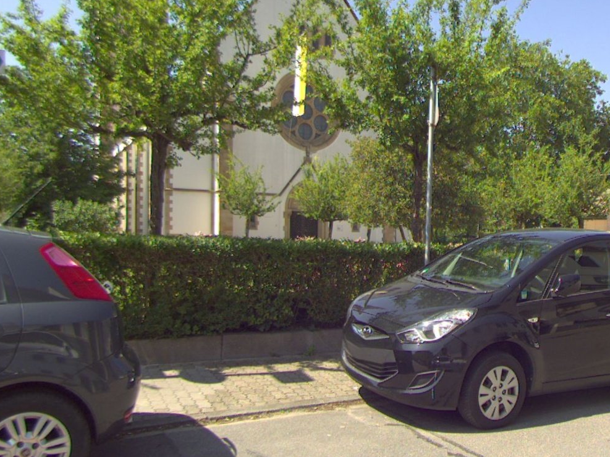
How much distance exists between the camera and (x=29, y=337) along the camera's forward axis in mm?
3495

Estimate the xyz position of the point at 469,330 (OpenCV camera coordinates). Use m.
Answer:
(1.30, 0.77, 4.64)

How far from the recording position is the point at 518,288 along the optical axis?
4.85m

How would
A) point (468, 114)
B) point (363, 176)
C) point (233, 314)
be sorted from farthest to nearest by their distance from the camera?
point (363, 176)
point (468, 114)
point (233, 314)

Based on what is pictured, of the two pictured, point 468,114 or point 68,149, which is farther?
point 68,149

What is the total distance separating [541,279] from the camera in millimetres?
4938

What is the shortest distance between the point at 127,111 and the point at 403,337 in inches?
190

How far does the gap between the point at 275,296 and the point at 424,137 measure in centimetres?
270

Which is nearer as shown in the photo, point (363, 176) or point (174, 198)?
point (363, 176)

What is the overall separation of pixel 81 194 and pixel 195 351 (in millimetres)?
35320

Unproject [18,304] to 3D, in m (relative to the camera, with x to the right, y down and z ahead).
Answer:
(-1.47, 0.39, 3.48)

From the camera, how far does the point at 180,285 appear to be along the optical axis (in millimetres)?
6883

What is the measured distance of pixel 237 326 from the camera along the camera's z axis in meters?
7.04

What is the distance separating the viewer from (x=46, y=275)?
12.1 ft

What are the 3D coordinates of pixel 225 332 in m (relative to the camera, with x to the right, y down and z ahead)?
(-0.84, 1.10, 6.88)

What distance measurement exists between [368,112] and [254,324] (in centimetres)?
419

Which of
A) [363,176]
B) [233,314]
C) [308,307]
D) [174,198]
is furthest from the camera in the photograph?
[174,198]

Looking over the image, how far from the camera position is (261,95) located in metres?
6.88

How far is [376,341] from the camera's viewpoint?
4.86 metres

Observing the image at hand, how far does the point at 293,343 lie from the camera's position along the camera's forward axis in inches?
283

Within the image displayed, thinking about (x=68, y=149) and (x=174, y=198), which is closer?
(x=174, y=198)

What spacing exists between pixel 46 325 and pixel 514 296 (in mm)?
3306

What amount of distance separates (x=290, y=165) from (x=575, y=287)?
115ft
